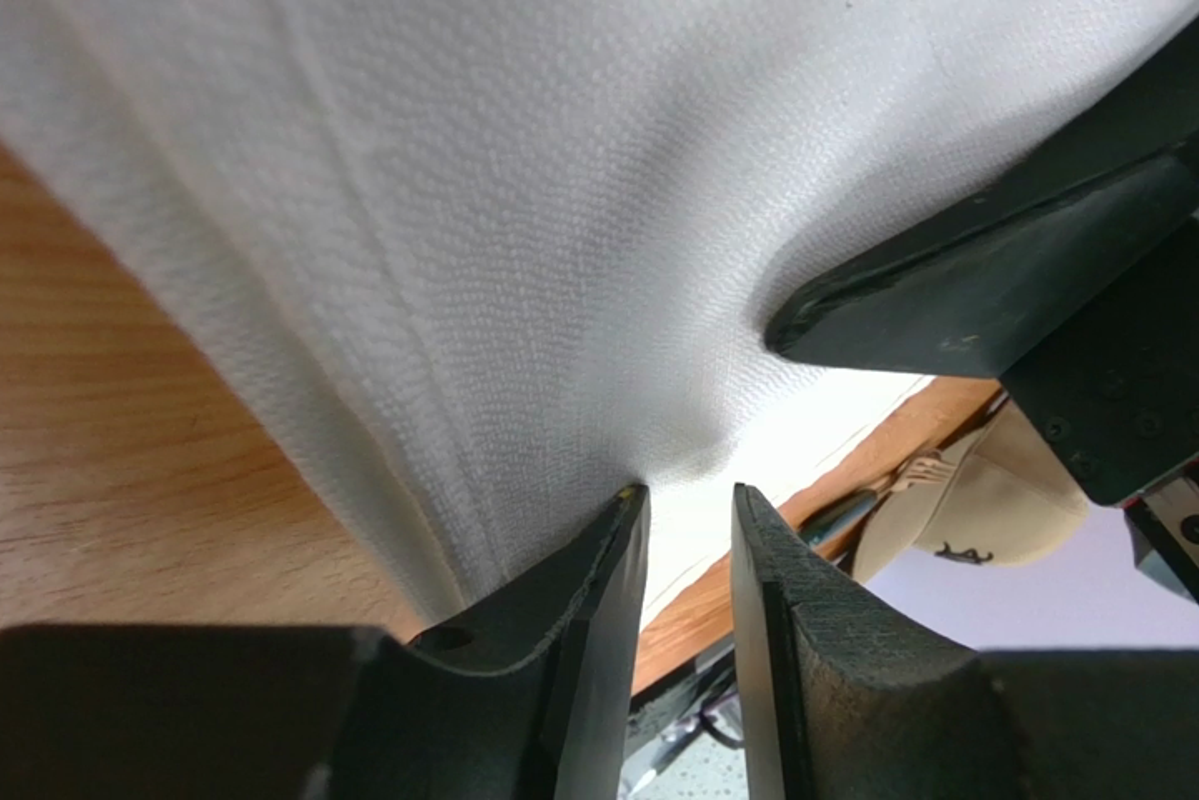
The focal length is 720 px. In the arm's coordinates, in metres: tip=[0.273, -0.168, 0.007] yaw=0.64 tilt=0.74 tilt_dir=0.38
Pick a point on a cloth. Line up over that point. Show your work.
Cloth: at (472, 212)
Spot straight below the gripper: (662, 474)
Error right in the picture ≈ -0.020 m
Error up in the picture ≈ 0.089 m
Picture right, in the arm's axes = (cos(yaw), sin(yaw)) = (cos(0.64), sin(0.64)) = (0.802, 0.597)
Picture up, in the arm's axes = (-sin(yaw), cos(yaw)) = (-0.597, 0.802)
Move = error right × picture right + error up × picture up = -0.020 × (0.802, 0.597) + 0.089 × (-0.597, 0.802) = (-0.069, 0.059) m
New position = tip + move = (0.273, -0.168) + (-0.069, 0.059) = (0.204, -0.109) m
Length of the move = √((-0.069)² + 0.059²) = 0.091 m
Lined up before moving (within 0.02 m)? 0.091 ≥ 0.02, so no
